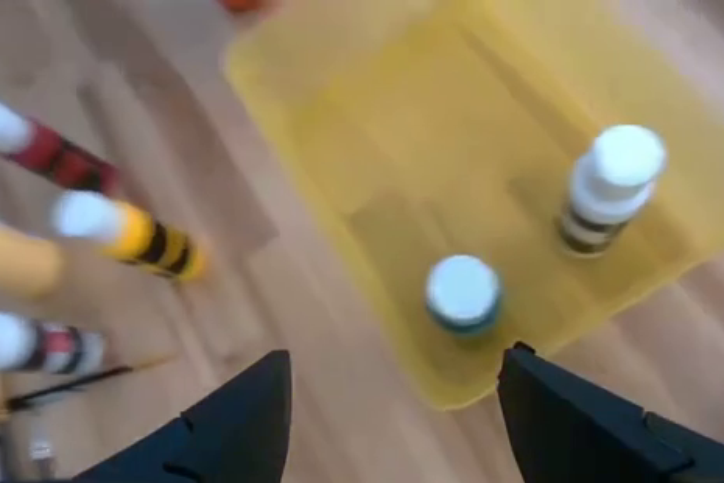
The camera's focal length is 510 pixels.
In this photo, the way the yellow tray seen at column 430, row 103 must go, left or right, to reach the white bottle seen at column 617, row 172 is right.
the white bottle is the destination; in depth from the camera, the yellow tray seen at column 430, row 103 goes closer
